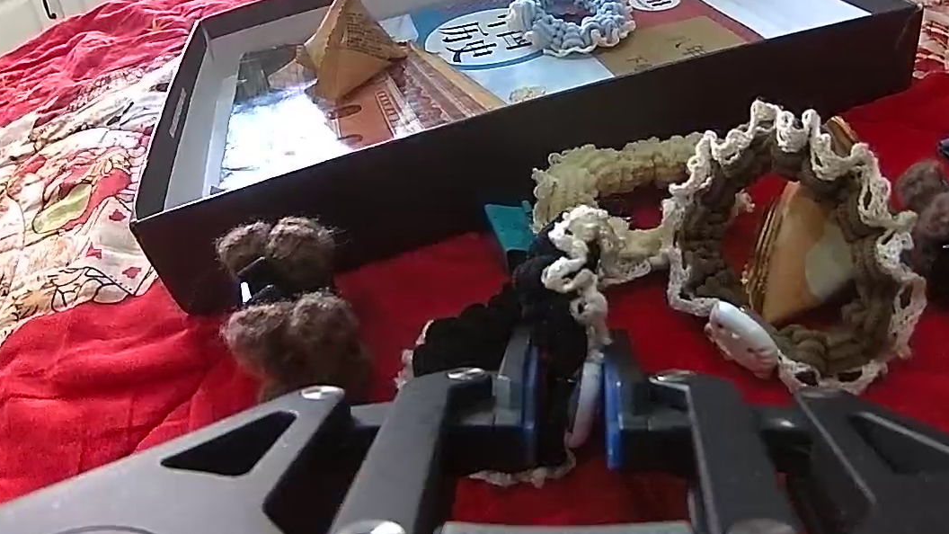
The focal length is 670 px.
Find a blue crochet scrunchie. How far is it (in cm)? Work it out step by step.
Pixel: (572, 17)
Edges: (509, 9), (635, 30)
Size in pixels = √((635 − 509)² + (30 − 9)²) = 128 px
Actual size ≈ 6.4 cm
Depth = focal length × actual size / size in pixels = 670 × 6.4 / 128 = 33.5 cm
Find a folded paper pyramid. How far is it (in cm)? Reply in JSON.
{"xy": [348, 44], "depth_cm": 29.8}
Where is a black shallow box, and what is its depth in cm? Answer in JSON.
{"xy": [441, 184], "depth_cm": 21.1}
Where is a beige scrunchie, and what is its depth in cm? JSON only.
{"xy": [613, 170], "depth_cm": 21.4}
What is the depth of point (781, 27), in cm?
33.0
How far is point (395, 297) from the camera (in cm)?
20.3
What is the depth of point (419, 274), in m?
0.211
